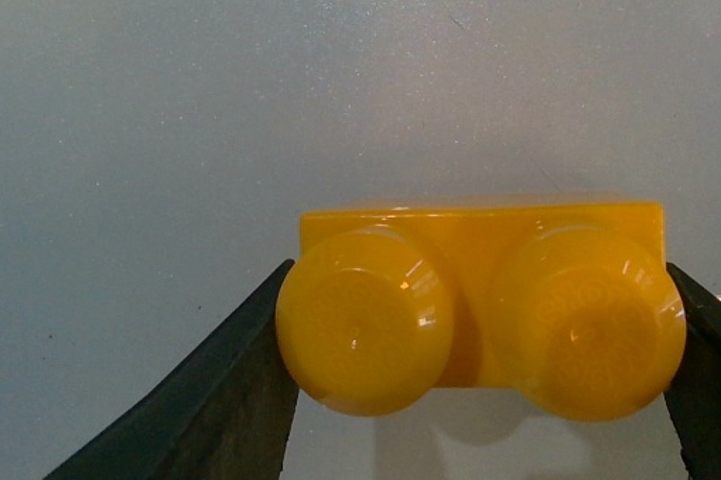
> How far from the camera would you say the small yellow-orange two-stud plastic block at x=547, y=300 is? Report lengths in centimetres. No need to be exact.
7 centimetres
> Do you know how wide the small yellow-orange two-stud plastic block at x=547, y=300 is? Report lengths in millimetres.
30 millimetres
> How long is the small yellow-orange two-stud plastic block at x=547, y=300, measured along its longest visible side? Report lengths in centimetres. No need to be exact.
6 centimetres
